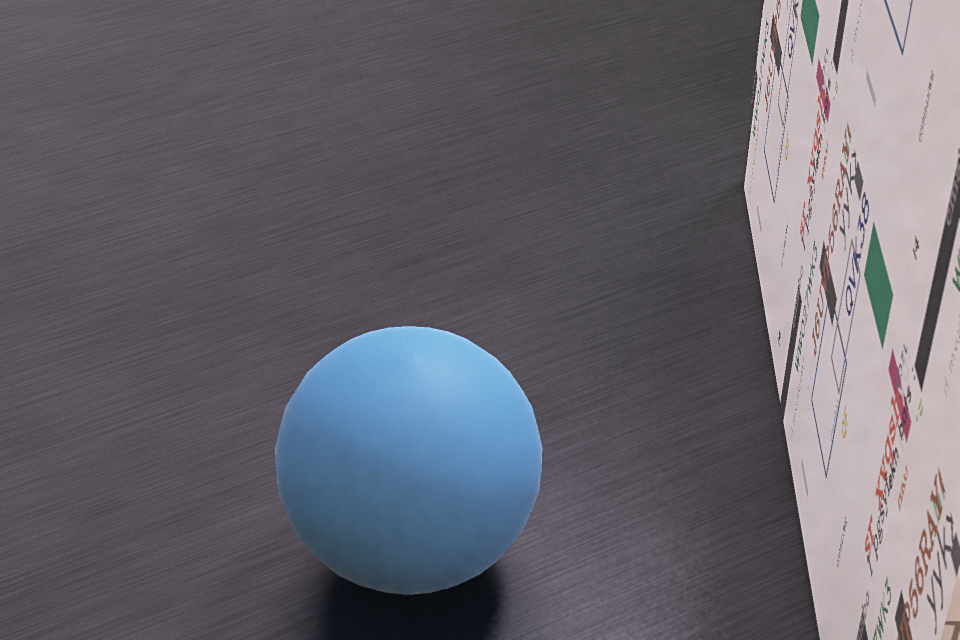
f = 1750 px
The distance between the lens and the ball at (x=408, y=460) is 15.9 inches.
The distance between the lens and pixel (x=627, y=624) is 17.3 inches.
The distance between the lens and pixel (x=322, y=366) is 16.8 inches.
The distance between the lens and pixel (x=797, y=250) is 18.9 inches.
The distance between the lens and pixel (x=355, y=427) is 16.0 inches.
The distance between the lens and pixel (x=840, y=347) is 16.4 inches.
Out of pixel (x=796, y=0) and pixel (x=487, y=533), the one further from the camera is pixel (x=796, y=0).
